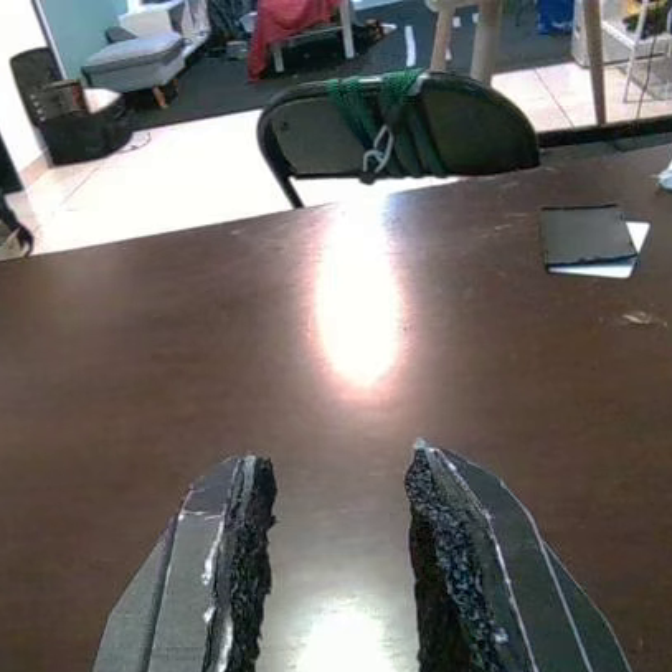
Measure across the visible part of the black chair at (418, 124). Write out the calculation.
Physical size: about 35.3 cm
Edges: (259, 150), (518, 109)
Size in the image = sqrt((518 - 259)^2 + (150 - 109)^2) = 262 px
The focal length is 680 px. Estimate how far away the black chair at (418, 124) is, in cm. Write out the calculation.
Distance from the camera = focal length * physical size / size in the image = 680 * 35.3 / 262 = 91.6 cm
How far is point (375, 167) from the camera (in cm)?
89.4
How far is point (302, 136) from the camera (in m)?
0.928
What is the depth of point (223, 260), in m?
0.567
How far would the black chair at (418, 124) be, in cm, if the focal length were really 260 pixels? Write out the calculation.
Distance from the camera = focal length * physical size / size in the image = 260 * 35.3 / 262 = 35.0 cm
